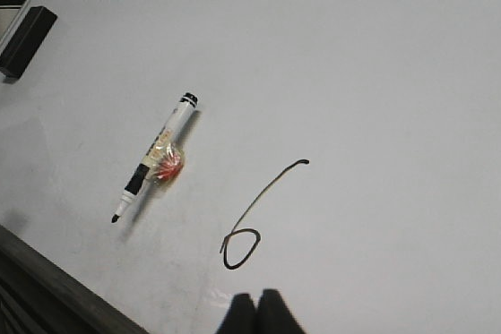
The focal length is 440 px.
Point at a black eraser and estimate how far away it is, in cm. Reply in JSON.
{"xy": [26, 40], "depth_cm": 71.3}
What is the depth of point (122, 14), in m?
0.604
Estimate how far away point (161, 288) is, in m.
0.362
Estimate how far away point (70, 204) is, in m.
0.490
